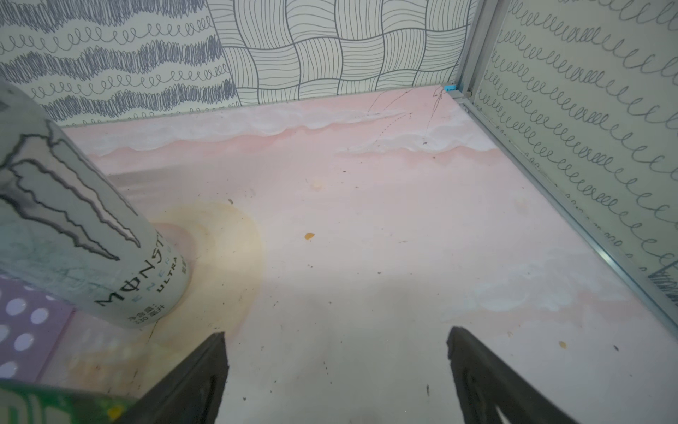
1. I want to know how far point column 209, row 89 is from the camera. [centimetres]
Close to 38.3 centimetres.
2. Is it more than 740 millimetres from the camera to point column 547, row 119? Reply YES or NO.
NO
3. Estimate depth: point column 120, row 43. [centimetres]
That's 32.6 centimetres.
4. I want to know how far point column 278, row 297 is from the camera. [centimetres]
Estimated at 18.1 centimetres.
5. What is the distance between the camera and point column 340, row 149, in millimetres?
Around 294 millimetres.
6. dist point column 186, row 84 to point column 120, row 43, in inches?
Roughly 3.3 inches in a straight line.
